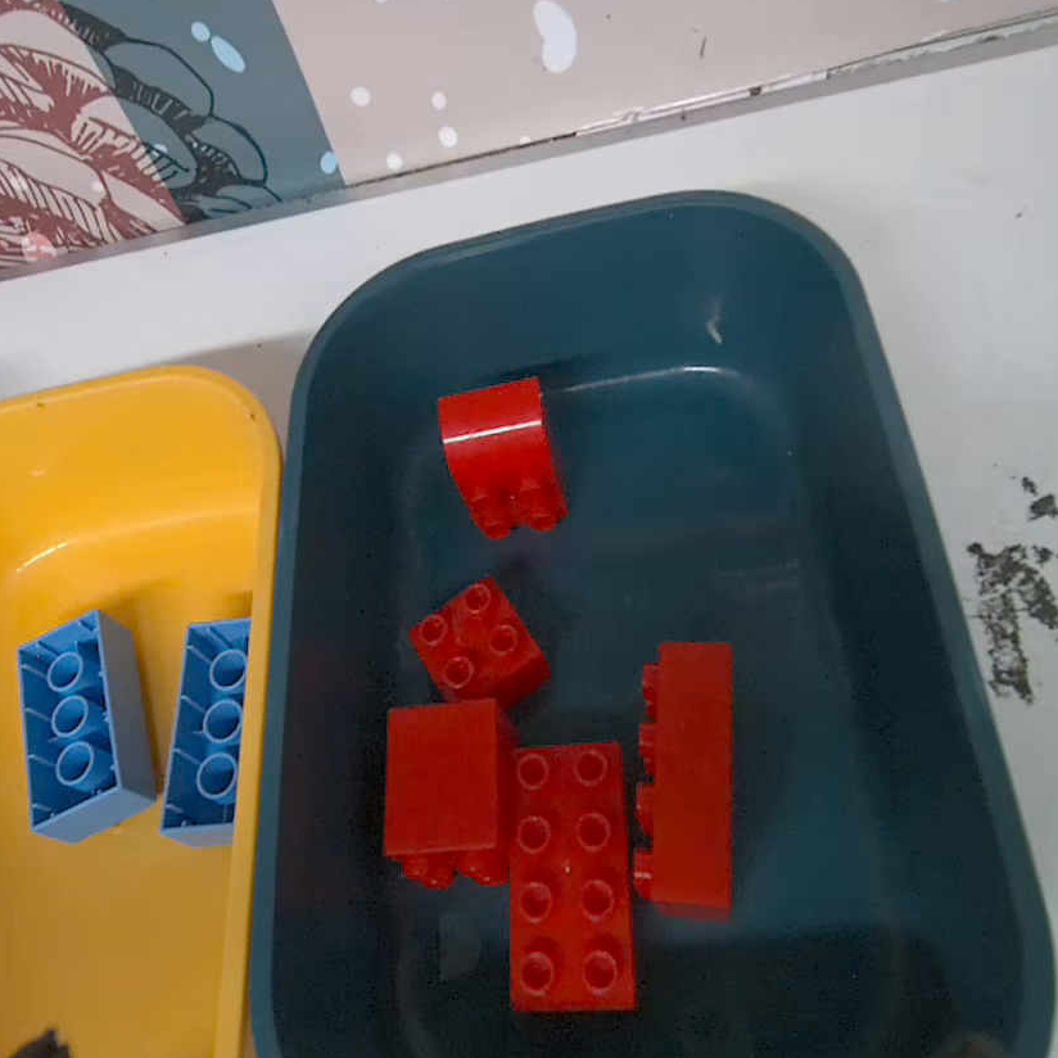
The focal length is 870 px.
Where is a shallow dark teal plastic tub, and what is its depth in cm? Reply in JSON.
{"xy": [745, 388], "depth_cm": 29.4}
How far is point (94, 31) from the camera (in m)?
0.37
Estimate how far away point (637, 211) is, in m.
0.26
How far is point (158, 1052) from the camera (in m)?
0.25
